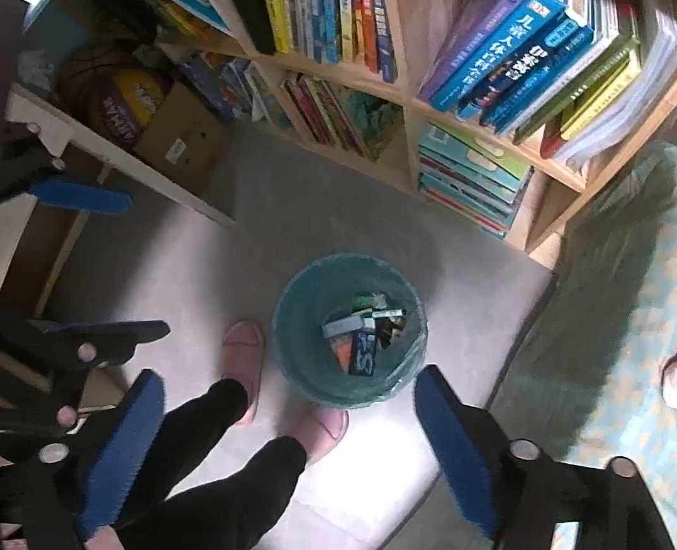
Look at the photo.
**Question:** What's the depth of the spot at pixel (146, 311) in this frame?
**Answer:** roughly 937 millimetres

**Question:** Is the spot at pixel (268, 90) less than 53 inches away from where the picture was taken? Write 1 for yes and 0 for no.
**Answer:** 1

